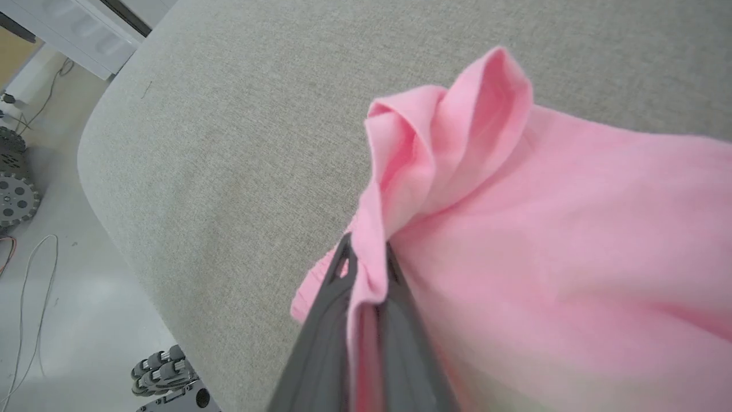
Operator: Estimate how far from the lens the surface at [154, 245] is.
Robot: 8.6 inches
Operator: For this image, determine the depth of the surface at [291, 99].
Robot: 7.7 inches
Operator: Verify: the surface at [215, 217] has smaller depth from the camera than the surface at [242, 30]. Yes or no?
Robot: Yes
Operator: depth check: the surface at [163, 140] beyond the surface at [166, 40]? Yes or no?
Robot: No
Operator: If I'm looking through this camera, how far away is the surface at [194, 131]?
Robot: 9.1 inches
